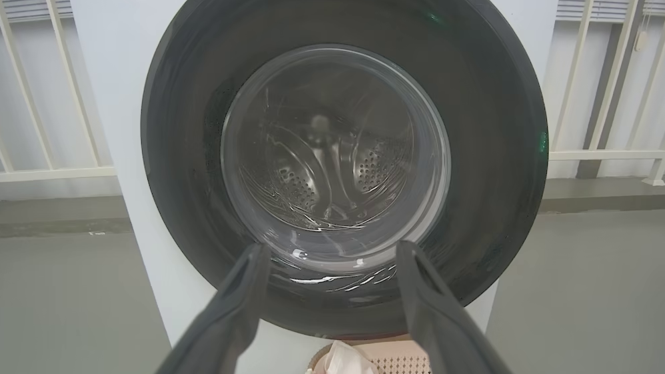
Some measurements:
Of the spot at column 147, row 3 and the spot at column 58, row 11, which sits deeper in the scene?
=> spot at column 58, row 11
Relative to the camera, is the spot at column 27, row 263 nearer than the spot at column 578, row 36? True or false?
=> True
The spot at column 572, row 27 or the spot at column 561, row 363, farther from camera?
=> spot at column 572, row 27
